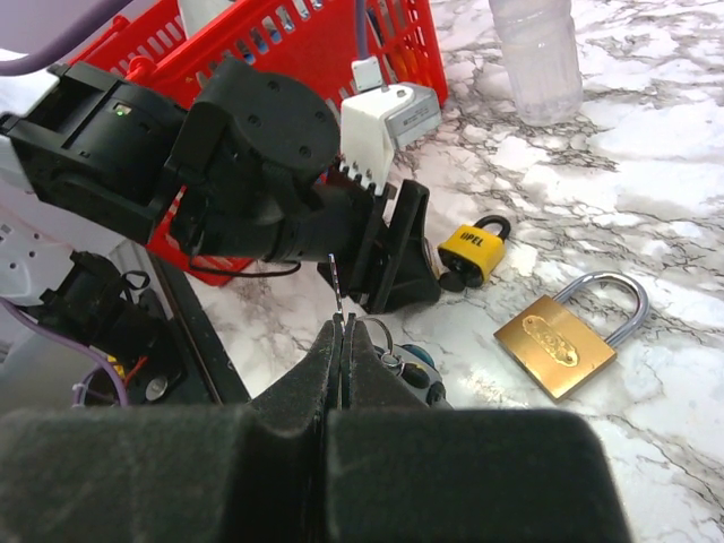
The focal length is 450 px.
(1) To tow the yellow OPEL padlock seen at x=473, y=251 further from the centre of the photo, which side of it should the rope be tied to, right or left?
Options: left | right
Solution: right
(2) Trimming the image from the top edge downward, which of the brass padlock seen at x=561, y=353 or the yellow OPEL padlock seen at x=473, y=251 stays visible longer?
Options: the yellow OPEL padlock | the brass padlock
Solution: the brass padlock
